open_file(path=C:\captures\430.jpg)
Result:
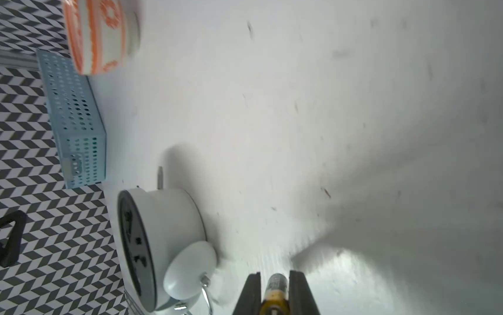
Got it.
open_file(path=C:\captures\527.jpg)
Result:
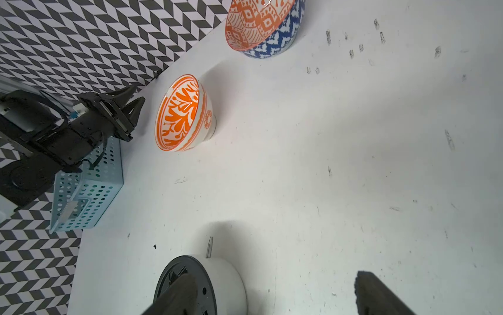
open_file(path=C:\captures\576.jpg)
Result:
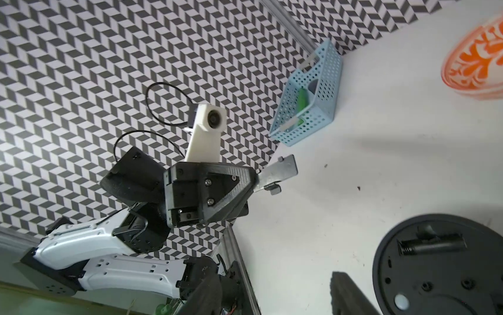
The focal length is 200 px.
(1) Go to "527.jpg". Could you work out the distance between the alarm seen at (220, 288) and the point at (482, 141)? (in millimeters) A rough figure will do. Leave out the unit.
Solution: 246
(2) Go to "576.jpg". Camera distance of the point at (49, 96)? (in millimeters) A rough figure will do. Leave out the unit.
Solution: 540
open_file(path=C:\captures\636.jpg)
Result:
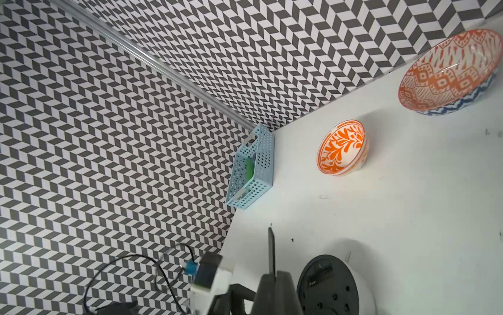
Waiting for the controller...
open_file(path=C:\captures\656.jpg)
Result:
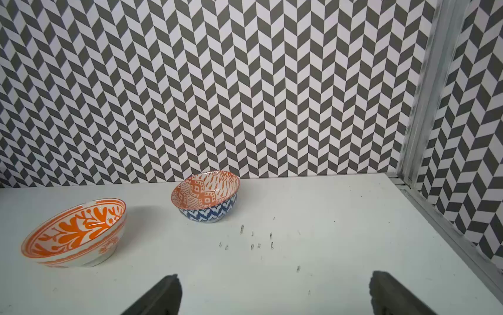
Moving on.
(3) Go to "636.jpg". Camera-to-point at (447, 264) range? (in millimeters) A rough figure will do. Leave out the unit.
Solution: 207
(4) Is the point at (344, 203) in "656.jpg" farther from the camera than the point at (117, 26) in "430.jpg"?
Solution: yes
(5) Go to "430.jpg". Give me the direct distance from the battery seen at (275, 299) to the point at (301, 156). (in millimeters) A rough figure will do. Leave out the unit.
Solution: 63
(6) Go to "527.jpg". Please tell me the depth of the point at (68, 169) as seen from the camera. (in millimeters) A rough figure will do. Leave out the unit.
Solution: 397
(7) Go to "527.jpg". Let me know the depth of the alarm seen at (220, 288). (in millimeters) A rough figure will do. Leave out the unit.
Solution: 194
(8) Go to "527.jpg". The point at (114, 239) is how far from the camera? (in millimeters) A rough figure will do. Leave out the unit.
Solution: 456
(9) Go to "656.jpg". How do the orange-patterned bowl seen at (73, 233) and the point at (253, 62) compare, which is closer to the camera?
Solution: orange-patterned bowl seen at (73, 233)
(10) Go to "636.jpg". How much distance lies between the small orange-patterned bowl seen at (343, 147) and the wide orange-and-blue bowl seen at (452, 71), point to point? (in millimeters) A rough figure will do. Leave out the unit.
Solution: 192
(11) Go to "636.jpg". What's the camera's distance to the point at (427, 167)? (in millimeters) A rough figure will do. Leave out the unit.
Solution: 268
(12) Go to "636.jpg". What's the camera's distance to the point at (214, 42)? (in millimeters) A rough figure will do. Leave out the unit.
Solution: 568
